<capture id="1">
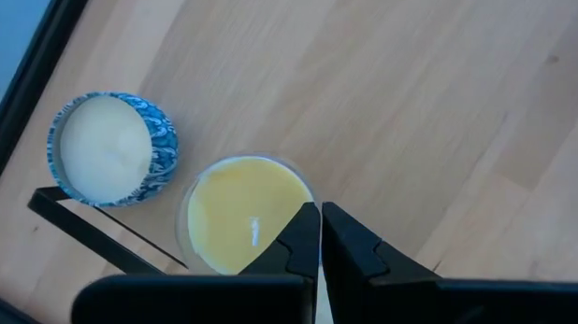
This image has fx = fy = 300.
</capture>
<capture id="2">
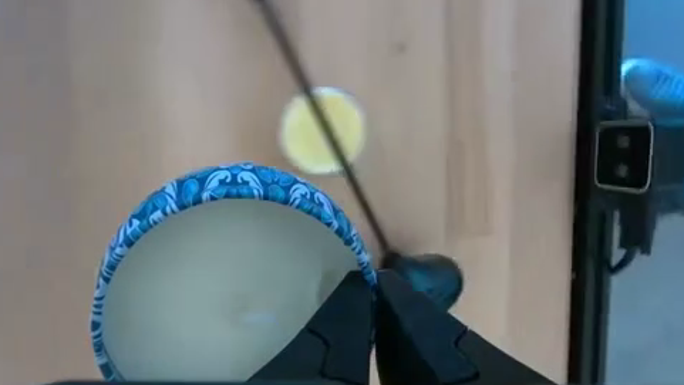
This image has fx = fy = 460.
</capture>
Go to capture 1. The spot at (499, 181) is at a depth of 312 mm.
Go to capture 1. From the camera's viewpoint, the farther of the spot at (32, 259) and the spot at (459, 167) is the spot at (32, 259).
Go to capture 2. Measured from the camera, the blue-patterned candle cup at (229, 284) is 101 mm away.
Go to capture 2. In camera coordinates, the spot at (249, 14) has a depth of 289 mm.
